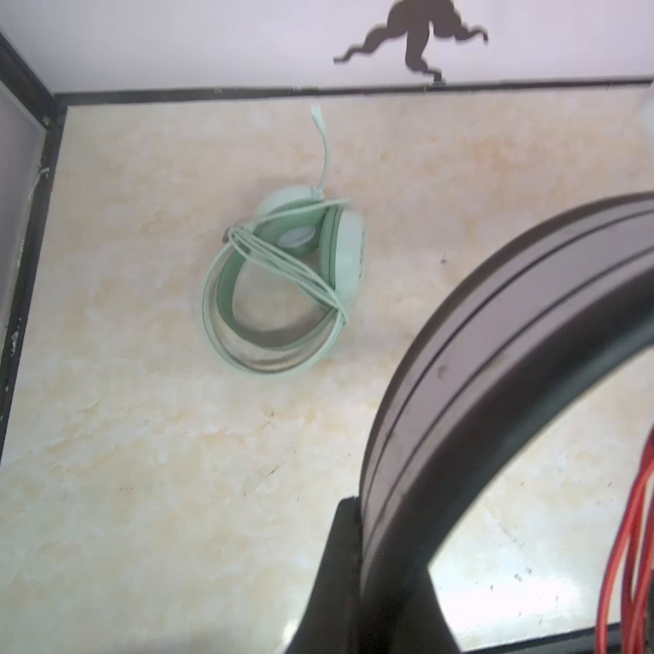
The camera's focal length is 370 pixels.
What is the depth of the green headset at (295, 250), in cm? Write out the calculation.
True size: about 14.3 cm
Endpoints: (252, 220), (357, 293)
Size in the image = sqrt((357 - 252)^2 + (293 - 220)^2) = 128 px
Distance from the camera = focal length * true size / size in the image = 370 * 14.3 / 128 = 41.3 cm
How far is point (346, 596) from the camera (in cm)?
6.2
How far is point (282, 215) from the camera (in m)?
0.404
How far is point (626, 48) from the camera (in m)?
0.642
